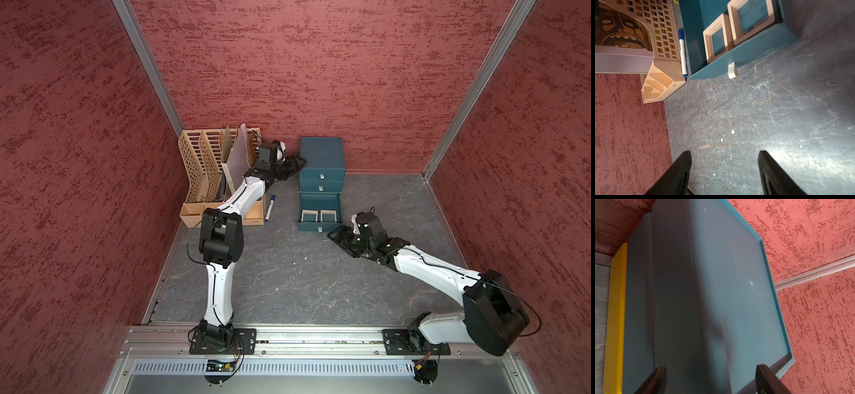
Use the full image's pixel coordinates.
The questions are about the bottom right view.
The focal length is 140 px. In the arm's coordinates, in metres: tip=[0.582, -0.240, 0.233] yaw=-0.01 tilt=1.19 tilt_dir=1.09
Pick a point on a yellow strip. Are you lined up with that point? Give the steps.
Yellow strip: at (616, 320)
Spot straight below the gripper: (711, 372)
Error right in the picture ≈ -0.025 m
Error up in the picture ≈ 0.062 m
Picture right, in the arm's axes = (cos(yaw), sin(yaw)) = (cos(-0.01), sin(-0.01)) = (1.000, -0.010)
Picture up, in the arm's axes = (-sin(yaw), cos(yaw)) = (0.010, 1.000)
Move = error right × picture right + error up × picture up = -0.025 × (1.000, -0.010) + 0.062 × (0.010, 1.000) = (-0.024, 0.062) m
Target = tip + move = (0.582, -0.240) + (-0.024, 0.062) = (0.558, -0.178) m
Distance to move = √((-0.024)² + 0.062²) = 0.066 m
Lined up (within 0.02 m)? 0.066 ≥ 0.02, so no
